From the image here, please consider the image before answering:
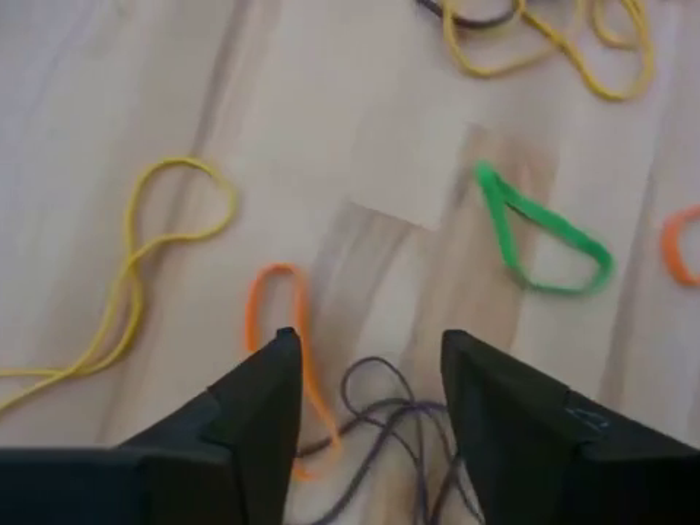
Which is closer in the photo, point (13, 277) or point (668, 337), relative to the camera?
point (13, 277)

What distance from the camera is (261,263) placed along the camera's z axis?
0.577 ft

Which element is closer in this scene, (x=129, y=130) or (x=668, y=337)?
(x=129, y=130)

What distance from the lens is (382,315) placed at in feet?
0.604

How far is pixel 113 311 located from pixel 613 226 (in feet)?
0.674

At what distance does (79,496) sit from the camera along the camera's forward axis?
0.035 m

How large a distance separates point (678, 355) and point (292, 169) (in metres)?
0.184

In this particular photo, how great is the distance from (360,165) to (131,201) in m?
0.087

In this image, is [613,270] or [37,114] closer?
[37,114]

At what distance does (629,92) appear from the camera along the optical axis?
0.703 feet

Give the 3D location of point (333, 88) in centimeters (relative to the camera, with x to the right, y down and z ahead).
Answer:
(-0.7, -6.9, 18.7)

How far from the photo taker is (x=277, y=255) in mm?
177

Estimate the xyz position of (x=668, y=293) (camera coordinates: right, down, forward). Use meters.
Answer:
(0.139, 0.014, 0.211)

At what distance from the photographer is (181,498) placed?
0.041 meters

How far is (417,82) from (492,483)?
159mm

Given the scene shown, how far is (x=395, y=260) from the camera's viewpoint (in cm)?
18.7

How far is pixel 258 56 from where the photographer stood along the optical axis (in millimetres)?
181

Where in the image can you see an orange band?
(280, 293)

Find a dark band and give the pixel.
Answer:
(378, 416)
